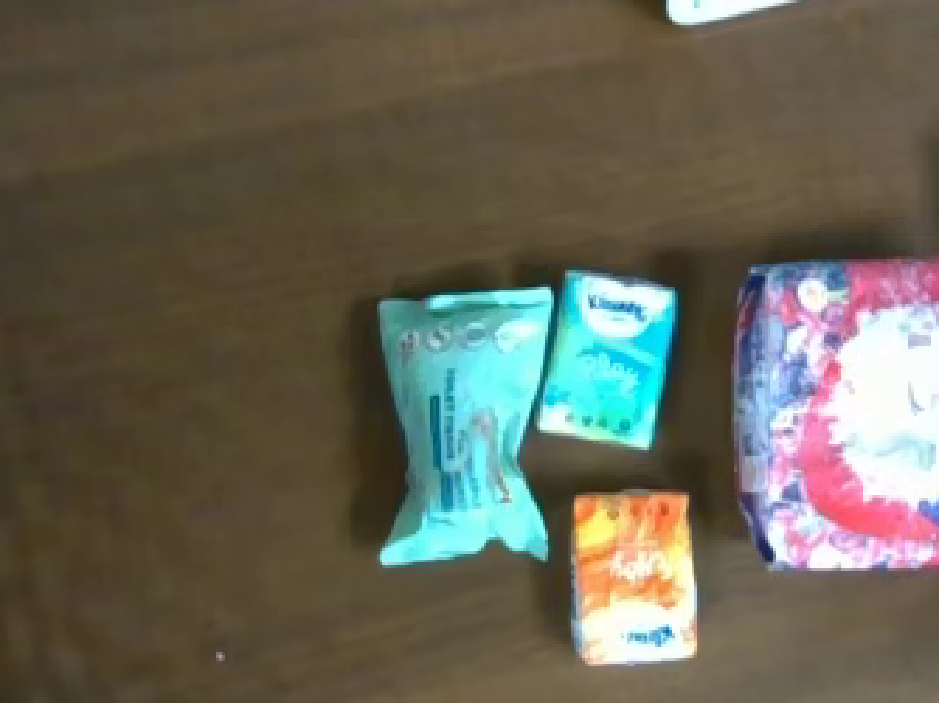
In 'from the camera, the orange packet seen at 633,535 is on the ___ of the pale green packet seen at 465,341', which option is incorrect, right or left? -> Left
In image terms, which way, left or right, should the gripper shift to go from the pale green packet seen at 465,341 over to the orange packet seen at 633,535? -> Right
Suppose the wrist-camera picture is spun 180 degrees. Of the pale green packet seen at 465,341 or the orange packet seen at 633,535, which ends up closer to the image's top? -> The orange packet
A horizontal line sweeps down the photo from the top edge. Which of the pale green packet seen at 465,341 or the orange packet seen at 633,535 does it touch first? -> The pale green packet
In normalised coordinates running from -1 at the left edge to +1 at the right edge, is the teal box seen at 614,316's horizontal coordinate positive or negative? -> Positive
